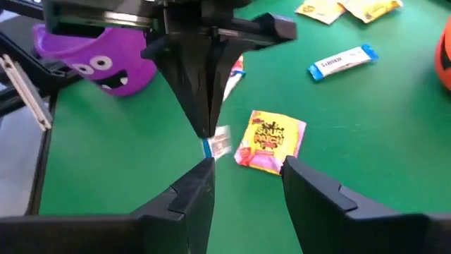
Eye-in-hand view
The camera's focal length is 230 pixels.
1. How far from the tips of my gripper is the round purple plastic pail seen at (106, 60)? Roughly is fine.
I estimate 322 mm.
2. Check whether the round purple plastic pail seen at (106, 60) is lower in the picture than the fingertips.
No.
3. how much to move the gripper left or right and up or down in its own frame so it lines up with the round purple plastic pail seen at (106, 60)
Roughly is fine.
The gripper should go 195 mm left and 30 mm up.
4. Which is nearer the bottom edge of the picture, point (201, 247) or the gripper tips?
Point (201, 247) is nearer the bottom of the picture than the gripper tips.
